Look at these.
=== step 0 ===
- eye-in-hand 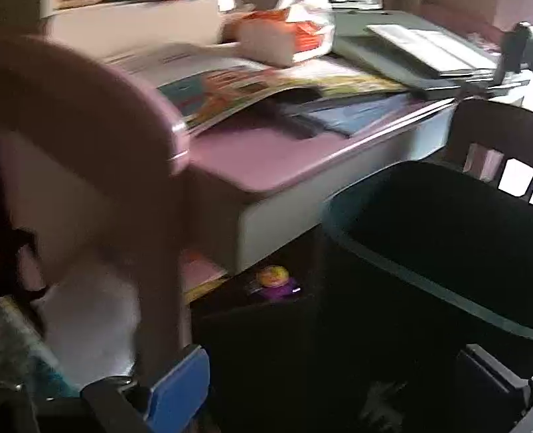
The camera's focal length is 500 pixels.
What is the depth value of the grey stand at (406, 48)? 29.6 in
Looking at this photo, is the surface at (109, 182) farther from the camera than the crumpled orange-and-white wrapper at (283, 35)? no
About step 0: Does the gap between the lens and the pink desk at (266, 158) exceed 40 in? no
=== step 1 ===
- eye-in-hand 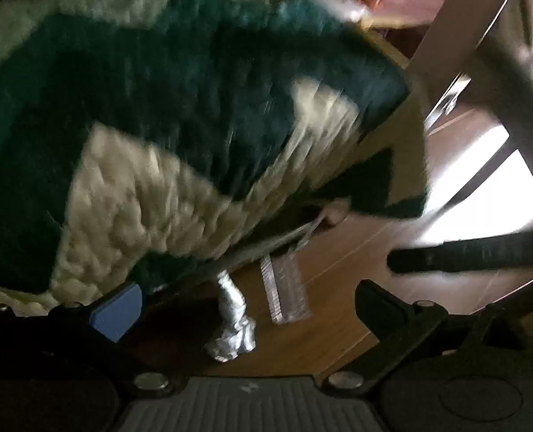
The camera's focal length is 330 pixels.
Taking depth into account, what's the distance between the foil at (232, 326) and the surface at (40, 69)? 16.3 in
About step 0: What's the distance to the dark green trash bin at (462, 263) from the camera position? 19.7 in
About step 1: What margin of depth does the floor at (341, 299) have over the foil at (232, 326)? 3.9 in
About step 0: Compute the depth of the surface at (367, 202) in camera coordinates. 17.6 in
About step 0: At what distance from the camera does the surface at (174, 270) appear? 19.0 in
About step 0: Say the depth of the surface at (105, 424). 3.2 in
